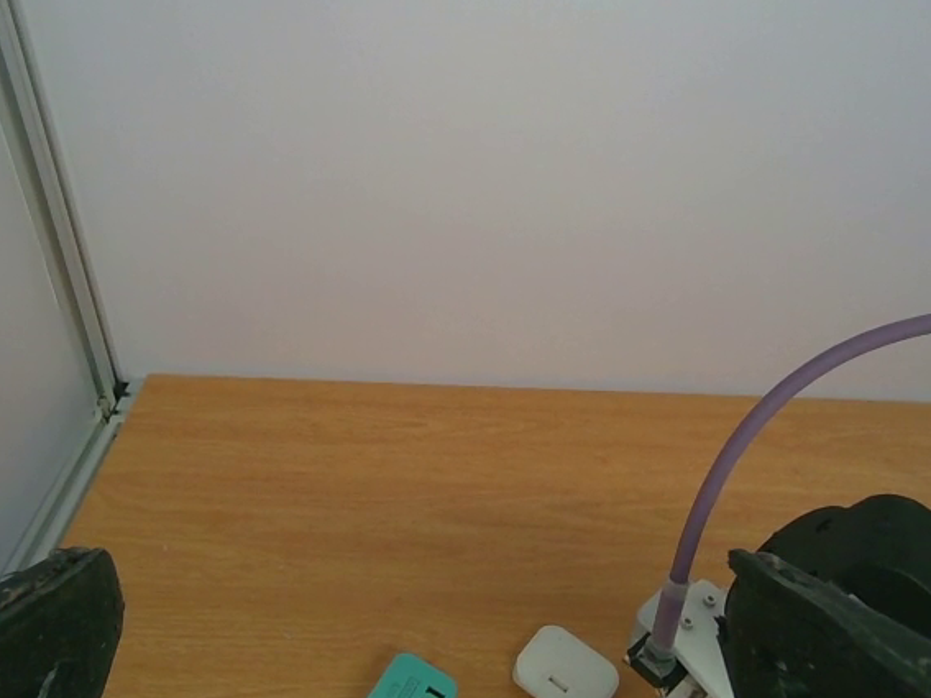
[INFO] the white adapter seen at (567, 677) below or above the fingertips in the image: below
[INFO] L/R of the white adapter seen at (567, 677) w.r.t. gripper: right
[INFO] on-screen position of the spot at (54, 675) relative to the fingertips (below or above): below
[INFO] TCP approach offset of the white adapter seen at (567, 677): 23.6 cm
